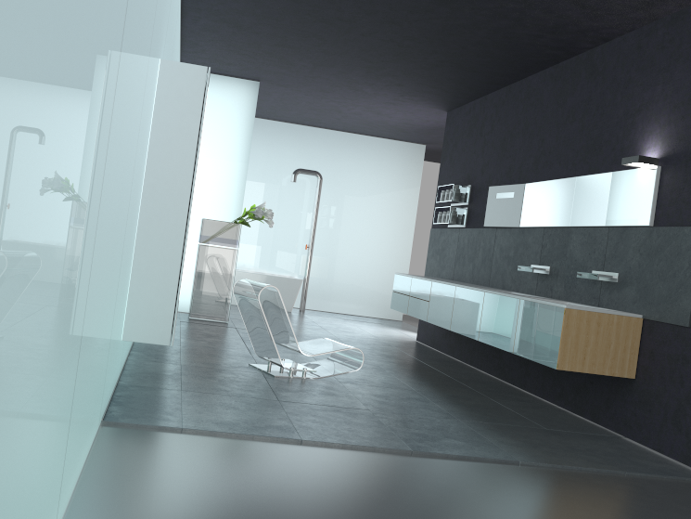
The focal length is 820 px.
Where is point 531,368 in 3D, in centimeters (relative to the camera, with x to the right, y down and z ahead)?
(208, 121, 929)

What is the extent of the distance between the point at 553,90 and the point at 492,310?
2.85 m

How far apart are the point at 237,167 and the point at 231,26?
338cm

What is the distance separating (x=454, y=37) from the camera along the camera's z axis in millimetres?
9093

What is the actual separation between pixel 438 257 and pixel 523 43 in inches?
183

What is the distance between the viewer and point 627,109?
7.99 meters

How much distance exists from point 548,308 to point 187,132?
3515 millimetres

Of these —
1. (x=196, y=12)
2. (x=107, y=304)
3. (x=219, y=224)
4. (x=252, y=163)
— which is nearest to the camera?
(x=107, y=304)

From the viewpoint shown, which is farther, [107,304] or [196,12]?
[196,12]

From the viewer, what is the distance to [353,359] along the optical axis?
8492mm

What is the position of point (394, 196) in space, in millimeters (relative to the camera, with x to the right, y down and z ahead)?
(1033, -1333, 17387)

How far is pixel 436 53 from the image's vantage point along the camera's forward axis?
9872 mm

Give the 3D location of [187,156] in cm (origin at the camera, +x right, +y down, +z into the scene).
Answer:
(-124, -81, 640)

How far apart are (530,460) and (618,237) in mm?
2828

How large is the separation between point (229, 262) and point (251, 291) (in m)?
4.36

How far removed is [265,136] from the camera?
16793mm

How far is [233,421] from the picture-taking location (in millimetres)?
5740

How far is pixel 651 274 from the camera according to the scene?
284 inches

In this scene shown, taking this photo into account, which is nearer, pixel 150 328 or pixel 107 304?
pixel 107 304

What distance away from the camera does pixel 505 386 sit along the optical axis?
376 inches

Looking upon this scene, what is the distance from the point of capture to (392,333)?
14295 millimetres

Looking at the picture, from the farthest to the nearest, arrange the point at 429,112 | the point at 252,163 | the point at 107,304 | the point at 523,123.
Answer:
1. the point at 252,163
2. the point at 429,112
3. the point at 523,123
4. the point at 107,304
